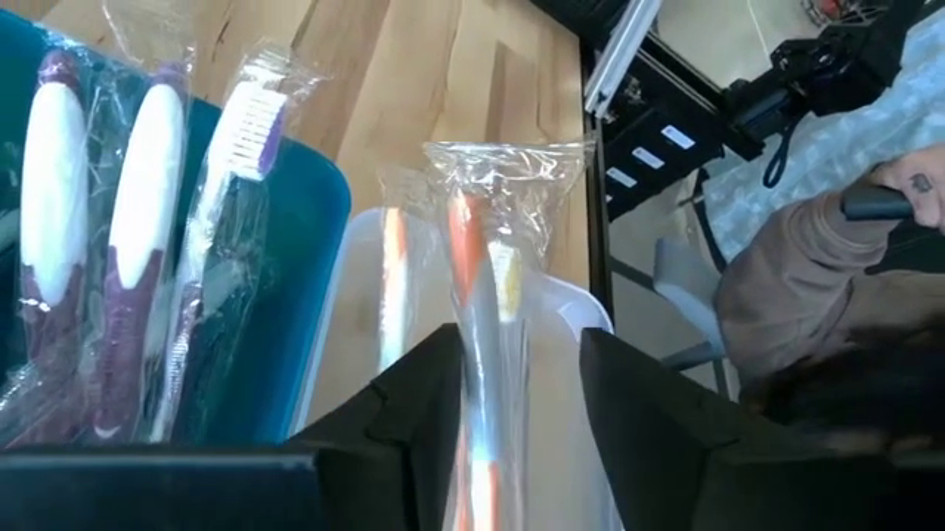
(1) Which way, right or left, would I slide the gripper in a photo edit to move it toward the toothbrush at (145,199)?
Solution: Left
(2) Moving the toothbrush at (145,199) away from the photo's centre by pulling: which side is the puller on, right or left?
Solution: Left
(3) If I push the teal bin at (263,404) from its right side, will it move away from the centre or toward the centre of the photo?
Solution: Away from the centre
